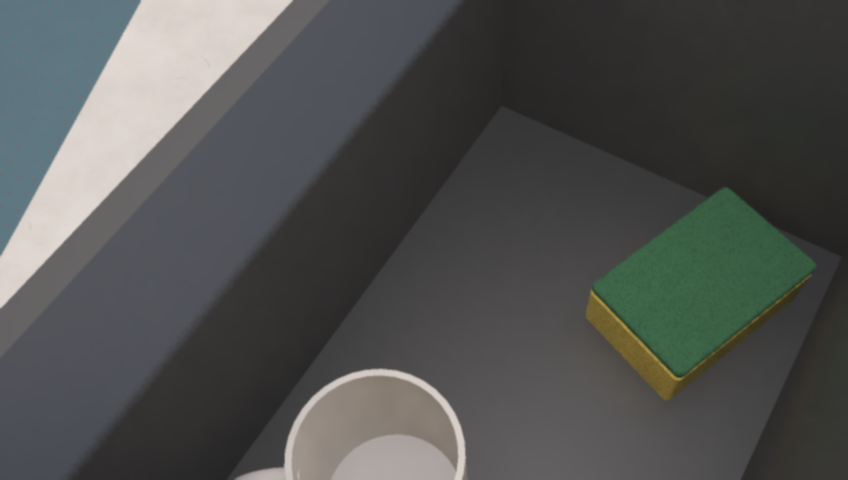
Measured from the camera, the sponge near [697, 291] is 17.8 in away.
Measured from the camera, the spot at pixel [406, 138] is 18.2 in away.
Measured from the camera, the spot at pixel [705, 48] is 17.2 in away.
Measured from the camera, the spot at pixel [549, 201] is 21.1 in away.
